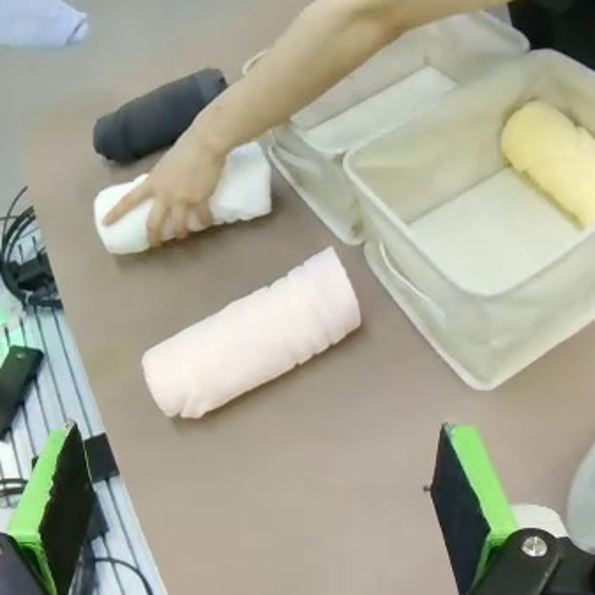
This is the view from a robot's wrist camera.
Question: Between the claim that the dark grey roll at [150, 120] is further left than the yellow roll at [548, 147] and the claim that the yellow roll at [548, 147] is further left than the dark grey roll at [150, 120], which is mistaken, the second claim or the first claim?
Answer: the second claim

Question: If the wrist camera were aimed at the dark grey roll at [150, 120], which way should it pan to aim at the yellow roll at [548, 147], left or right?
Answer: right

Question: When painting this scene from back to front, would the dark grey roll at [150, 120] be painted after the pink roll at [272, 331]?
Answer: no

Question: Which statement about distance from the camera is true: the dark grey roll at [150, 120] is nearer or the pink roll at [272, 331] is nearer?
Answer: the pink roll is nearer

